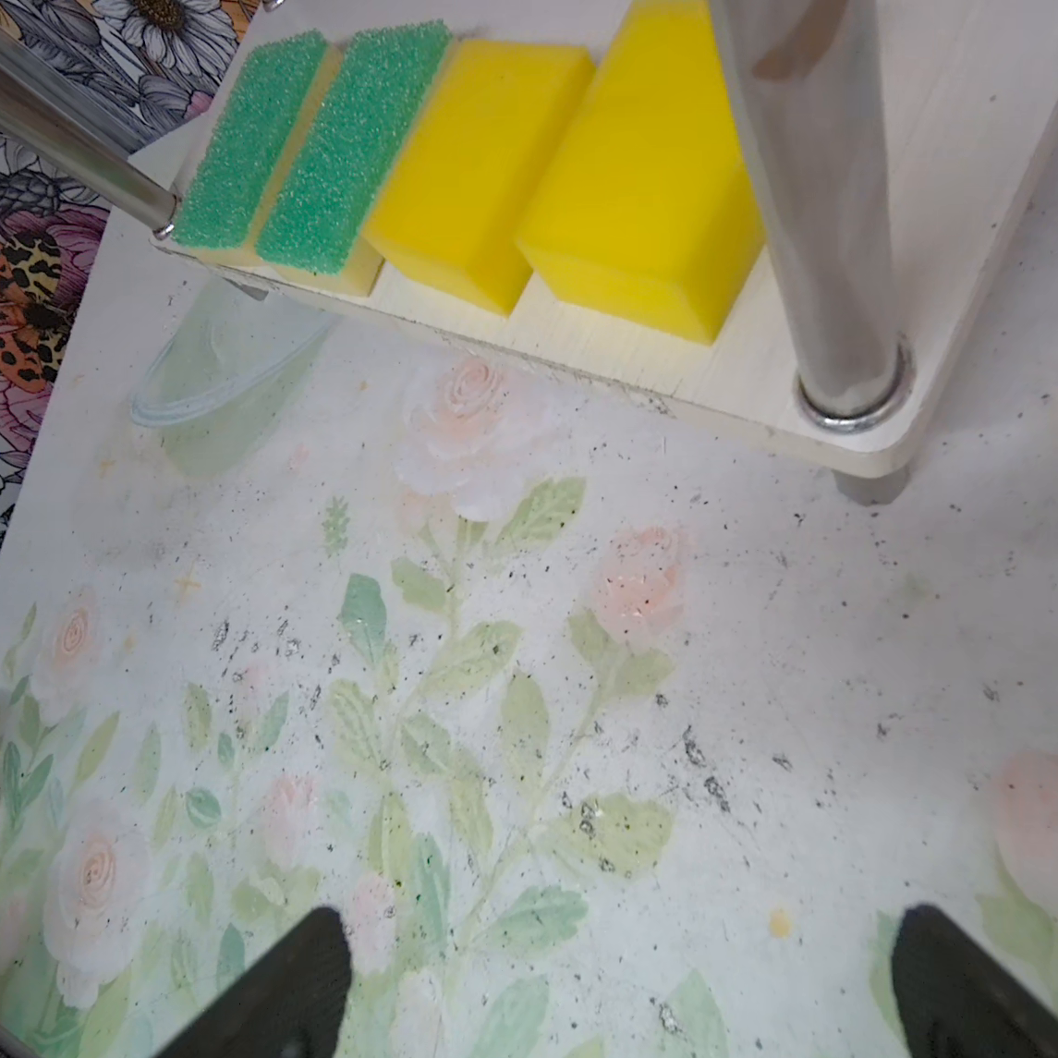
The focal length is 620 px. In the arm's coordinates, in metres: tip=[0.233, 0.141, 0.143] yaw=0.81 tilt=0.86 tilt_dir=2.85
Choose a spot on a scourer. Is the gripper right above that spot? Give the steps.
Scourer: pixel (370, 105)
Spot straight below the gripper: (800, 849)
Error right in the picture ~ -0.149 m
Error up in the picture ~ 0.297 m
Picture right, in the arm's axes = (cos(yaw), sin(yaw)) = (cos(0.81), sin(0.81)) = (0.689, 0.724)
Picture up, in the arm's axes = (-sin(yaw), cos(yaw)) = (-0.724, 0.689)
Move = error right * picture right + error up * picture up = -0.149 * (0.689, 0.724) + 0.297 * (-0.724, 0.689) = (-0.318, 0.097) m
Target = tip + move = (0.233, 0.141) + (-0.318, 0.097) = (-0.085, 0.238) m
Length of the move = sqrt((-0.318)**2 + 0.097**2) = 0.332 m
Lined up (within 0.02 m)? 0.332 >= 0.02, so no
